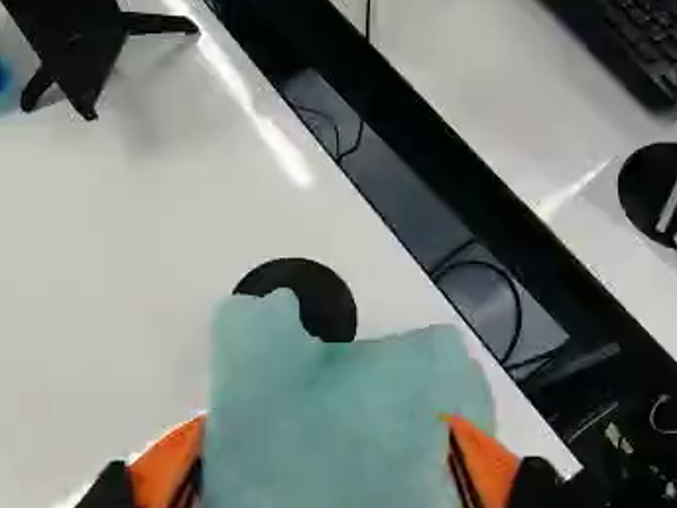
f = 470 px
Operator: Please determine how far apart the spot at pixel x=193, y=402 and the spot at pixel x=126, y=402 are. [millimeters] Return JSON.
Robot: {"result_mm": 44}
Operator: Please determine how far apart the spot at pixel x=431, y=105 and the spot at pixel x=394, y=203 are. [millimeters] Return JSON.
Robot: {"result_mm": 797}
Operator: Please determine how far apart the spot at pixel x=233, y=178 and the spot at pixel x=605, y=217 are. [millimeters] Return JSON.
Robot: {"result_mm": 274}
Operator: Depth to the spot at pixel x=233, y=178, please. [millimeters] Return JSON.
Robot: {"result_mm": 369}
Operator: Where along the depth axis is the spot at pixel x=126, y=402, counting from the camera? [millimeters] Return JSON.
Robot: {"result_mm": 289}
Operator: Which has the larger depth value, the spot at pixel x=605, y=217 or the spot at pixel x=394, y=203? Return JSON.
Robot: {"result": "spot at pixel x=394, y=203"}
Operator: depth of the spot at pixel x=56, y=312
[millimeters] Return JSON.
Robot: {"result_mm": 317}
